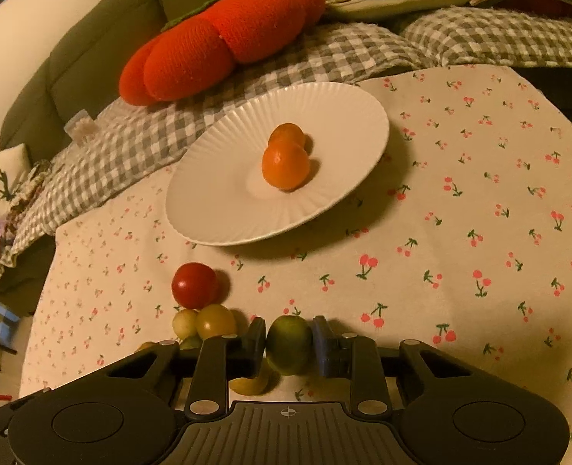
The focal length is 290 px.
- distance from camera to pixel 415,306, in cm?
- ~15.4 centimeters
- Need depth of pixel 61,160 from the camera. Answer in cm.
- ~73.5 centimeters
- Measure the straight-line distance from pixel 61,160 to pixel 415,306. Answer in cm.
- ~106.6 centimeters
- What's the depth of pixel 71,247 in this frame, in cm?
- ~40.7 centimeters
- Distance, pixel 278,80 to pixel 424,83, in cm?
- ~17.7 centimeters
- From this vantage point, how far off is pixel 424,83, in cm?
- ~26.0 centimeters
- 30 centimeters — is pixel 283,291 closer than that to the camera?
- yep
